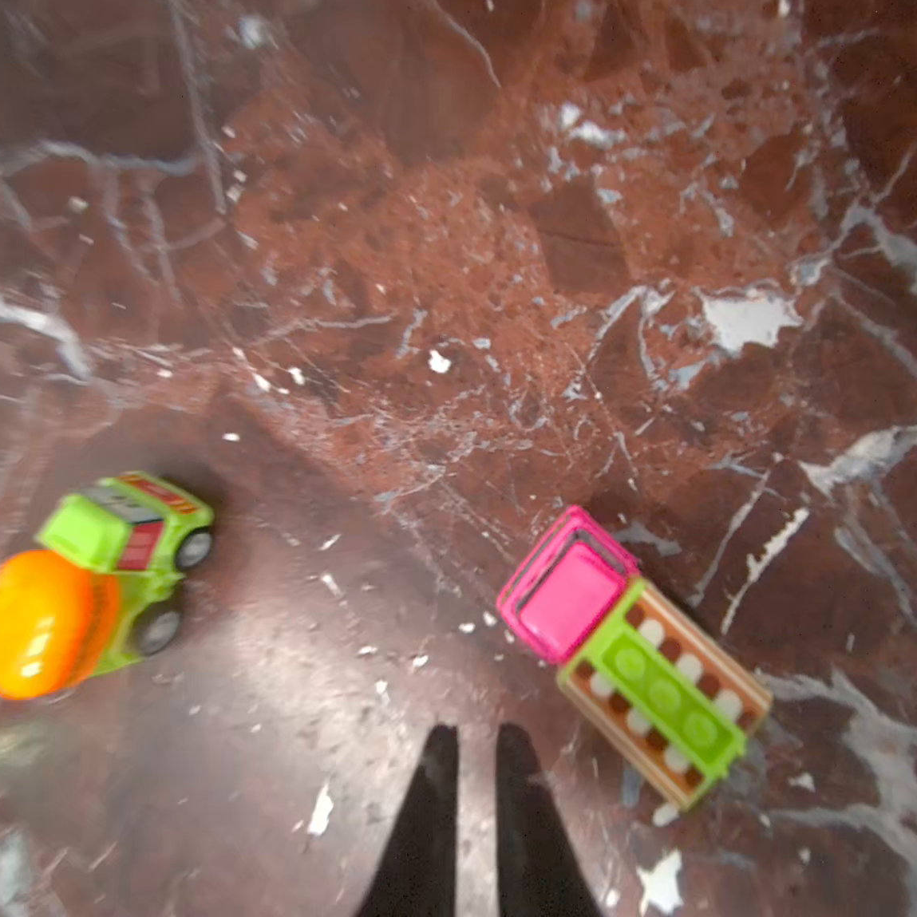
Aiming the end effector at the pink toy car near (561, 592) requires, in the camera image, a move up.
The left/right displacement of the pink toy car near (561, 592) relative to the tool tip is 2 centimetres to the right.
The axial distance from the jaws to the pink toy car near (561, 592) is 2 centimetres.
